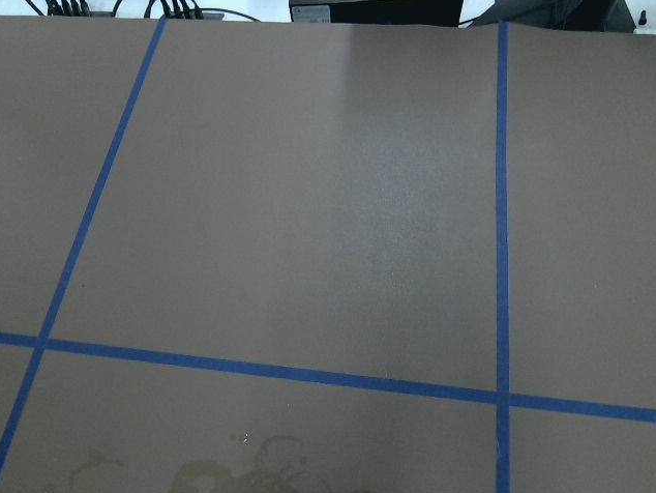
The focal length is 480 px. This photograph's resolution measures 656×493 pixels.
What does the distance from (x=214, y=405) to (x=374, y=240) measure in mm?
198

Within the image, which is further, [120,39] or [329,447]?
[120,39]

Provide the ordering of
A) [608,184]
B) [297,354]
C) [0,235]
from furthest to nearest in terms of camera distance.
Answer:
[0,235]
[608,184]
[297,354]

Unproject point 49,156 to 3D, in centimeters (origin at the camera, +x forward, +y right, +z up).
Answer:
(50.7, -29.7, 9.5)

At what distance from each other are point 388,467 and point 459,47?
42.6 cm

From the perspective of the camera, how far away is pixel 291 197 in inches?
18.31

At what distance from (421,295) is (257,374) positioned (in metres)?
0.156

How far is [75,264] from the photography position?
455 millimetres

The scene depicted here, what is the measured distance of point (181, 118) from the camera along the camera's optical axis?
51.2 centimetres

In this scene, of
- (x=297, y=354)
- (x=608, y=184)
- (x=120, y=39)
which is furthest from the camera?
(x=120, y=39)

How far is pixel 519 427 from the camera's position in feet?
1.216

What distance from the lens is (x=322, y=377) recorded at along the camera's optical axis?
1.301ft

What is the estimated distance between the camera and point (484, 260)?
0.425m

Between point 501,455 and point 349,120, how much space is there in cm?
33.6

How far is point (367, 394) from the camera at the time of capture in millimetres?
389

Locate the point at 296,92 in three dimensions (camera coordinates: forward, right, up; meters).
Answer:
(0.514, -0.034, 0.166)

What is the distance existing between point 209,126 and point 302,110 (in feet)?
0.329

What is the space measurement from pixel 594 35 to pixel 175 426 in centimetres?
56.7

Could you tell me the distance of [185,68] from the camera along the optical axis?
0.539 metres

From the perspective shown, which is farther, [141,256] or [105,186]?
[105,186]

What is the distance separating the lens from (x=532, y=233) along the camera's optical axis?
1.414ft

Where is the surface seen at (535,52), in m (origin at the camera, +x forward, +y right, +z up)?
(0.507, 0.221, 0.207)

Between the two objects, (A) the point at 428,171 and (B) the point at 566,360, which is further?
(A) the point at 428,171
